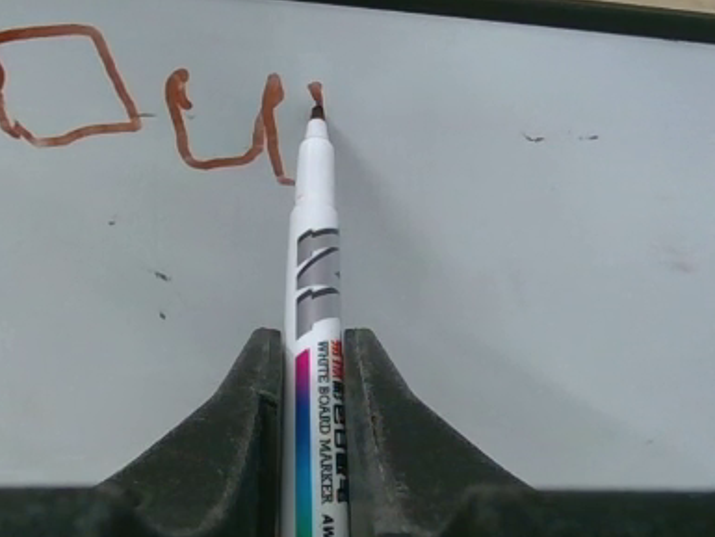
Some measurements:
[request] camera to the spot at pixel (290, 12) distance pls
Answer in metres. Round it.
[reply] Looks like 0.17m.
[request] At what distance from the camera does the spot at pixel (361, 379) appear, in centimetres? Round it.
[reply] Roughly 11cm.
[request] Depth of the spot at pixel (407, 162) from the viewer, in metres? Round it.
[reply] The spot at pixel (407, 162) sits about 0.20m away.
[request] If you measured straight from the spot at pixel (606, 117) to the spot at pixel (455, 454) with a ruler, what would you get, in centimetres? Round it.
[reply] It's about 13cm.
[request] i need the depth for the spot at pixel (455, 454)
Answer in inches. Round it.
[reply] Its depth is about 4in.
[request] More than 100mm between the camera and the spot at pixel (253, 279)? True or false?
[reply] true
